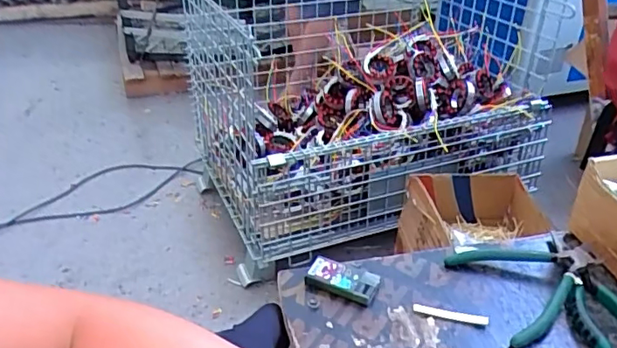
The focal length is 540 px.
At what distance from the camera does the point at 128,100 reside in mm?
2349

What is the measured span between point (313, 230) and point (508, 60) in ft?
2.345

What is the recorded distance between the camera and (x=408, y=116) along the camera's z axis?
1388 mm

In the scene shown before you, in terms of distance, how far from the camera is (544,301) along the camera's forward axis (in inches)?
20.51

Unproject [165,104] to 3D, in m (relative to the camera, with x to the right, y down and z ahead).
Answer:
(-0.611, -0.297, 2.317)

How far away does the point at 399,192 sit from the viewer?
4.261 ft

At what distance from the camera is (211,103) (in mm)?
1545

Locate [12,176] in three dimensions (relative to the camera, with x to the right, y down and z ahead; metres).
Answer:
(-1.011, 0.007, 1.850)

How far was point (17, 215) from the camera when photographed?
63.82 inches

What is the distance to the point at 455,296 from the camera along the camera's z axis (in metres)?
0.519

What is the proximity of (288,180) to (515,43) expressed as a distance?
0.780m

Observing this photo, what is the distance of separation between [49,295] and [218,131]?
3.930 feet

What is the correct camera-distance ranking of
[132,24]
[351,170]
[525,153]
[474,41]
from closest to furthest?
[351,170] < [525,153] < [474,41] < [132,24]

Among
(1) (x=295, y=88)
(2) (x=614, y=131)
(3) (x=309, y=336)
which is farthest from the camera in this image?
(1) (x=295, y=88)

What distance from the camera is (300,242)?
4.233 ft

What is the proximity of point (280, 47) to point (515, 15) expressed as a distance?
33.08 inches

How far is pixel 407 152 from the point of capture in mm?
1288

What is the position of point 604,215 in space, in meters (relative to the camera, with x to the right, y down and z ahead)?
(0.298, 0.042, 0.545)

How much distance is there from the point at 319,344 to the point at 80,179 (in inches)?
59.29

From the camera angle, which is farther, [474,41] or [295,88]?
[295,88]

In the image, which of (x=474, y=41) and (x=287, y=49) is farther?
(x=287, y=49)

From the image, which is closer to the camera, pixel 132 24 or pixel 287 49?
pixel 287 49

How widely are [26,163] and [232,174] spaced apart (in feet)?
3.006
